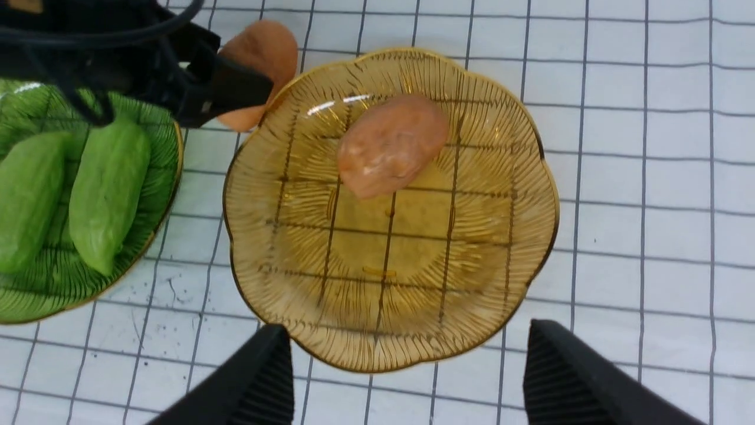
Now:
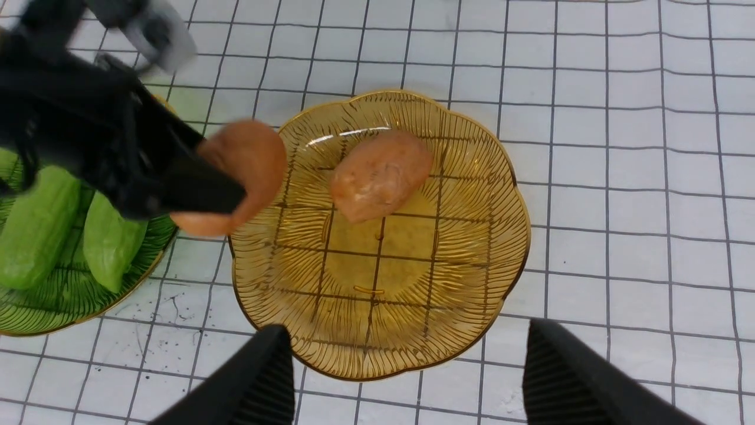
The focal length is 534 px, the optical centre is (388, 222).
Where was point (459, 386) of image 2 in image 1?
[478, 374]
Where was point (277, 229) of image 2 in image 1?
[278, 205]
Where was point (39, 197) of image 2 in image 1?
[18, 173]
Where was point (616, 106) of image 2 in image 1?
[657, 63]
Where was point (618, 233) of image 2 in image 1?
[655, 208]
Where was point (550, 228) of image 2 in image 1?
[579, 202]
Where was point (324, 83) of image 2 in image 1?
[326, 39]
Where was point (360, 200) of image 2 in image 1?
[369, 174]
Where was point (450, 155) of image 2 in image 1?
[468, 121]
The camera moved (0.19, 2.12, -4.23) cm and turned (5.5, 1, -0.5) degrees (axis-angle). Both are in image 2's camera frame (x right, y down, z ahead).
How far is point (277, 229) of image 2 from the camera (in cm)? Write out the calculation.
Same point in image 1: (278, 205)
Lens distortion: small
With the camera's turn undone = (278, 205) rotated by (-5.5, -1, 0.5) degrees = (268, 255)
Disparity in y = 255 - 229 = 26 px
Pixels from centre = 255 - 222 = 33 px
Depth = (focal length * move down - pixels from centre * move ahead) / disparity = (534 * 2.12 - 33 * (-4.23)) / 26 = (1132.08 - (-139.59)) / 26 = 1271.67 / 26 = 48.9 cm
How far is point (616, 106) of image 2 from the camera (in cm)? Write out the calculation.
Same point in image 1: (657, 63)
Lens distortion: small
With the camera's turn undone = (657, 63) rotated by (-5.5, -1, 0.5) degrees = (640, 121)
Disparity in x = 640 - 616 = 24 px
Pixels from centre = 640 - 388 = 252 px
Depth = (focal length * move right - pixels from centre * move ahead) / disparity = (534 * 0.19 - 252 * (-4.23)) / 24 = (101.46 - (-1065.96)) / 24 = 1167.42 / 24 = 48.6 cm
